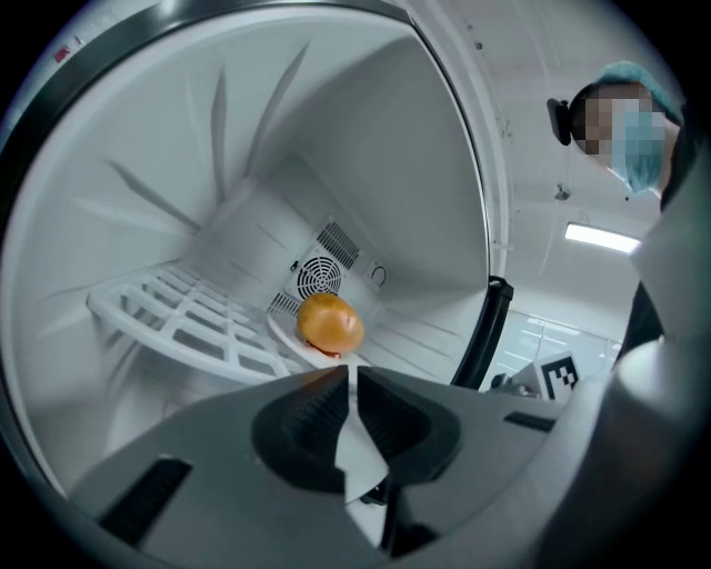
<question>Check: the spot at pixel (238, 153) nearer than 200 millimeters to camera?
1) Yes
2) No</question>
<answer>1</answer>
<question>Check: the spot at pixel (510, 269) nearer than 4600 millimeters to camera?
1) Yes
2) No</question>
<answer>1</answer>
<question>Check: the spot at pixel (346, 295) nearer than 180 millimeters to camera?
1) Yes
2) No</question>
<answer>2</answer>
